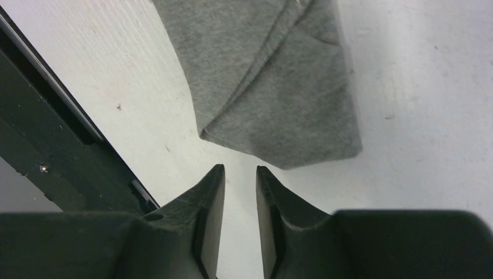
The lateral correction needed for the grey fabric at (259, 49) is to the right.
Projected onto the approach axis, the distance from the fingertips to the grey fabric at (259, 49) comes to 0.04 m.
